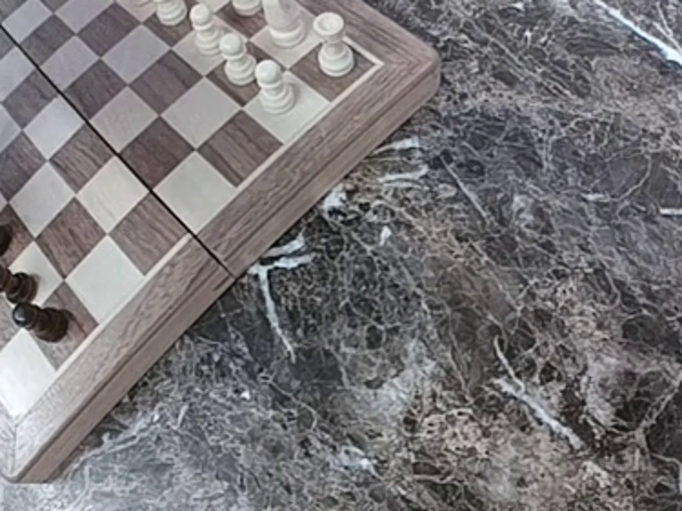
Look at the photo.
So how far away from us is the spot at (506,171) in this picture, in inches? Number only. 11.5
From the camera, how far is the spot at (226,351), in inches? Number only. 11.0
I'd like the distance from the camera to the spot at (648,51). Use inches. Number only. 12.1
Find the depth of the spot at (651,482). Use inches. Number only. 9.3
Depth of the spot at (437,302) from the viewer, in inches? Number only. 10.8
depth from camera for the spot at (453,290)
Use inches. Number only. 10.8
I'd like the distance from the camera to the spot at (260,82). Use inches. Number only. 10.6
